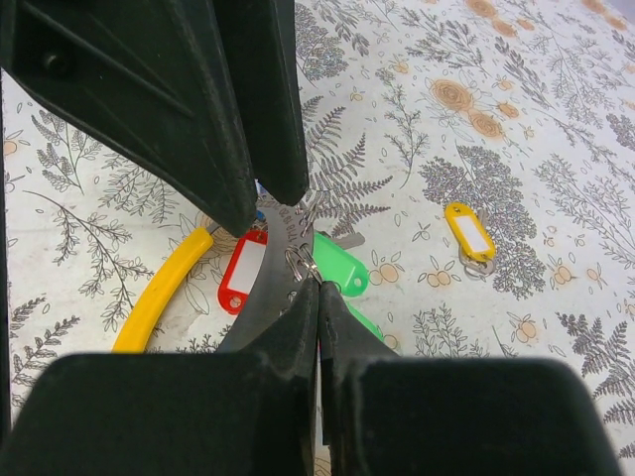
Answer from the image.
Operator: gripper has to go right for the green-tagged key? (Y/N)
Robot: Y.
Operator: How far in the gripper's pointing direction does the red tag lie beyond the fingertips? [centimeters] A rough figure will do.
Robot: 4 cm.
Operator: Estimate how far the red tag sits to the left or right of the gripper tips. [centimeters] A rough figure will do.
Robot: 4 cm left.
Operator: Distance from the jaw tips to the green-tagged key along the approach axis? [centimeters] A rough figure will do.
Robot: 5 cm.
